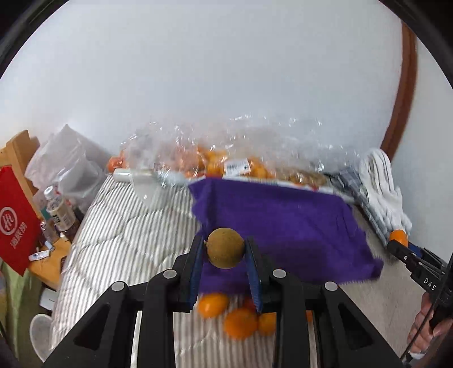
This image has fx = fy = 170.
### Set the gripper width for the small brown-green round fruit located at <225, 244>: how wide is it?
Just about 25 mm.

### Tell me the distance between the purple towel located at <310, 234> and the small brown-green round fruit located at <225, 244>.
Looks like 262 mm.

